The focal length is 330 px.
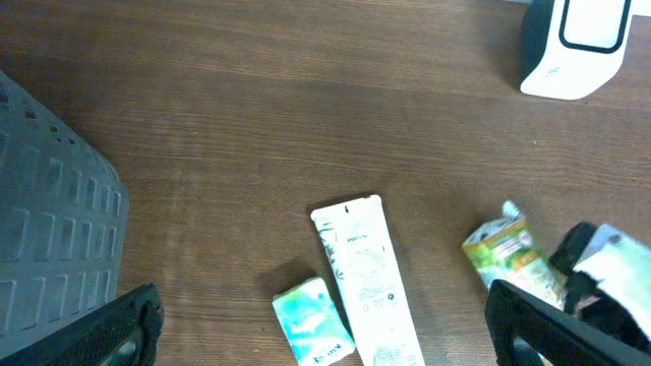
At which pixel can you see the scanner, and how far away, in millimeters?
[576, 46], 357 millimeters

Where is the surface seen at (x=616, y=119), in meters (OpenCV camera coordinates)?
(0.373, -0.083, 0.422)

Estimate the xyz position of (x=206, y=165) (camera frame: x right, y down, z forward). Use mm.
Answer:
(-130, -20, 356)

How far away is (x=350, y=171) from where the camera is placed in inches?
14.57

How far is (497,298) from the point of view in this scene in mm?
90

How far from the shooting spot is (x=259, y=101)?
0.38 metres

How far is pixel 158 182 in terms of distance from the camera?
34.6cm

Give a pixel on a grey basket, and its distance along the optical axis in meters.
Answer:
[52, 233], 0.201 meters

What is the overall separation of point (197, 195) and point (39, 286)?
166 millimetres

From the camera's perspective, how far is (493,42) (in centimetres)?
43.0

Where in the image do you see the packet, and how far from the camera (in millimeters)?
[504,255], 313 millimeters

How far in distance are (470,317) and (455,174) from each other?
156 mm

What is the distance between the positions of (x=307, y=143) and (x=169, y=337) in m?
0.24

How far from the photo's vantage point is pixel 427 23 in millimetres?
426

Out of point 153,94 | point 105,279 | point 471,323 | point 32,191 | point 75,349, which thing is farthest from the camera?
point 153,94

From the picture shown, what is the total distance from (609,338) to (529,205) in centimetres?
36.3

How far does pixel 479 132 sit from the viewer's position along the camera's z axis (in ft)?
1.30

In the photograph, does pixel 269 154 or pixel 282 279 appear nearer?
pixel 282 279

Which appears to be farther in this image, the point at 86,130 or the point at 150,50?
the point at 150,50

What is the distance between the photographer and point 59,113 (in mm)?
351
